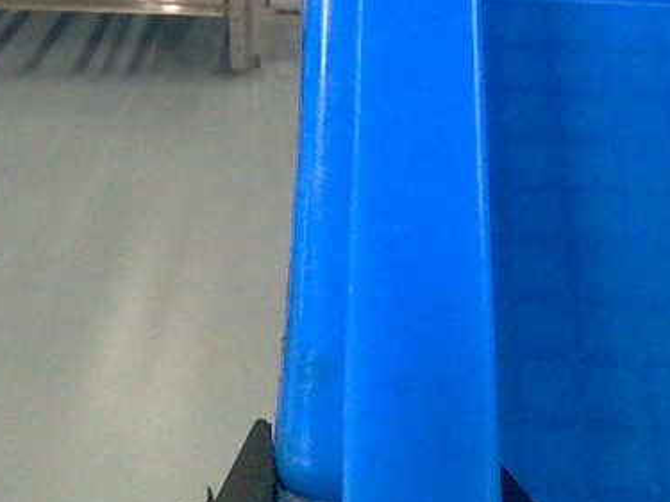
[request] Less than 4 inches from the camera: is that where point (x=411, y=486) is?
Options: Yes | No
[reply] Yes
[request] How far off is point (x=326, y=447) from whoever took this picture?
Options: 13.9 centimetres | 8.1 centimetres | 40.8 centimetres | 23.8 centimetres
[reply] 8.1 centimetres
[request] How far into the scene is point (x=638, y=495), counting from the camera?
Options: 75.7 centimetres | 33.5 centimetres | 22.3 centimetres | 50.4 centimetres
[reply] 22.3 centimetres
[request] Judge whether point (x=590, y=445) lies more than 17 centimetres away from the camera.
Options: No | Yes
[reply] Yes
